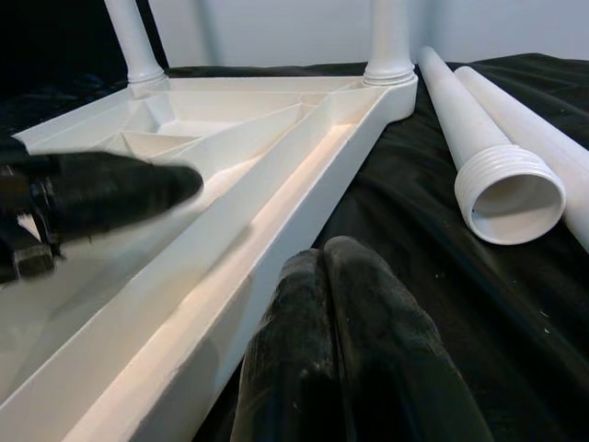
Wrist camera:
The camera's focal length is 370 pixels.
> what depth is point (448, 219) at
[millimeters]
220 mm
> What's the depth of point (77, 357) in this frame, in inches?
5 in
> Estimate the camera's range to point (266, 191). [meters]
0.25 m
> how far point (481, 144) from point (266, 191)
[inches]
5 in
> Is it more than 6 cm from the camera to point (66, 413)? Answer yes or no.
Yes
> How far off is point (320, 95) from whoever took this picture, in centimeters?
36 cm
